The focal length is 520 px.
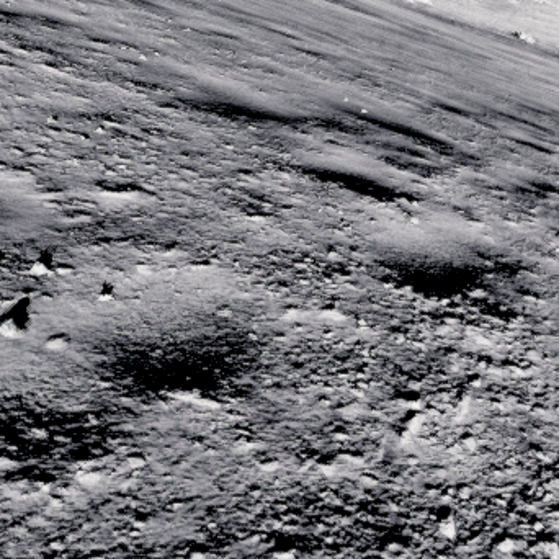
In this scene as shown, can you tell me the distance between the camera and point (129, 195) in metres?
2.30

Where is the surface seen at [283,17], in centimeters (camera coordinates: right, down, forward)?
(14, -486, 991)

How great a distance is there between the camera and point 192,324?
65.1 inches

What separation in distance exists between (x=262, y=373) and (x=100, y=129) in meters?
1.79

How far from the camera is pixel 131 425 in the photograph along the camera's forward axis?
128 cm

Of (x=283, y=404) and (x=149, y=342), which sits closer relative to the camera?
(x=283, y=404)

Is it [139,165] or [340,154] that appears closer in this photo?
[139,165]

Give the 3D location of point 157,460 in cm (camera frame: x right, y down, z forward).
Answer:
(-27, 41, 121)

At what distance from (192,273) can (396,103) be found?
4.75 meters

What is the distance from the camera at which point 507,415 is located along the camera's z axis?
5.29ft

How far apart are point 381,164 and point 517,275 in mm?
1418

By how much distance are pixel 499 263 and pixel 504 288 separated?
0.29 meters

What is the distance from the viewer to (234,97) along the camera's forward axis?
4.12m

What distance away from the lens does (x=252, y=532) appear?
110 cm

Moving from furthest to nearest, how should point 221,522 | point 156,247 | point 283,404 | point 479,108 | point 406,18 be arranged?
point 406,18 > point 479,108 > point 156,247 > point 283,404 > point 221,522

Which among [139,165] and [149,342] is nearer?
[149,342]

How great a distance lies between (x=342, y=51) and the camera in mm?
8414

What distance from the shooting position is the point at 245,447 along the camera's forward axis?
1291 millimetres

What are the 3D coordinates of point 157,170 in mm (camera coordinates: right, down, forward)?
(-557, -511, 2585)

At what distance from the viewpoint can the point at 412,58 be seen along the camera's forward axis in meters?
10.9

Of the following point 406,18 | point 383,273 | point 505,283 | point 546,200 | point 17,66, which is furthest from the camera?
point 406,18

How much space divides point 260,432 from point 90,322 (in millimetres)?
590

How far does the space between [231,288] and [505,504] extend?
1105 millimetres
